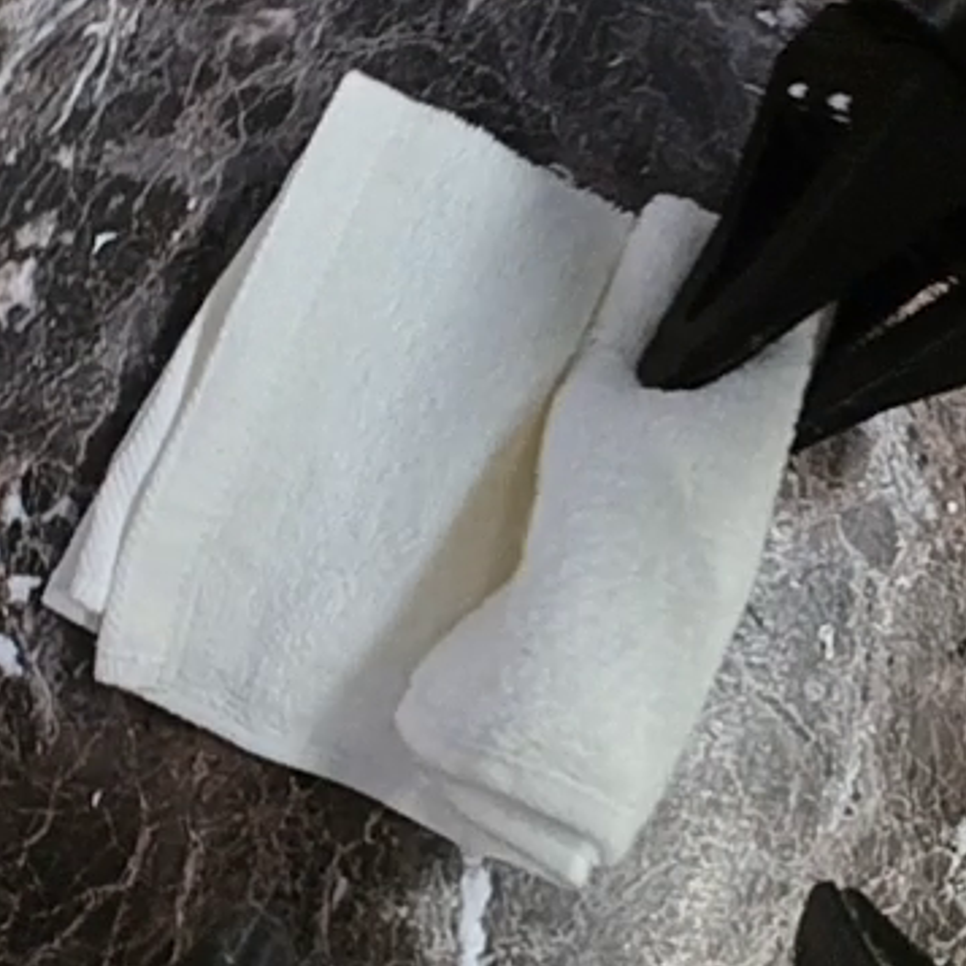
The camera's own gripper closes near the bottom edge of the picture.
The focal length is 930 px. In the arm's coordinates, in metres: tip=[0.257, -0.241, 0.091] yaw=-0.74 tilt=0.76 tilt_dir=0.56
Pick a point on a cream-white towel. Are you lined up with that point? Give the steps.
Cream-white towel: pixel (336, 466)
Where the gripper would land if lowered vertically: (445, 859)
Error right in the image ≈ -0.022 m
Error up in the image ≈ 0.072 m
Image right, in the arm's axes = (cos(yaw), sin(yaw)) = (cos(-0.74), sin(-0.74)) = (0.738, -0.674)
Image up, in the arm's axes = (-sin(yaw), cos(yaw)) = (0.674, 0.738)
Move = error right · image right + error up · image up = -0.022 · (0.738, -0.674) + 0.072 · (0.674, 0.738) = (0.032, 0.068) m
Goal = tip + move = (0.257, -0.241) + (0.032, 0.068) = (0.289, -0.173) m
Distance to move = √(0.032² + 0.068²) = 0.075 m
Lined up (within 0.02 m)? 0.075 ≥ 0.02, so no
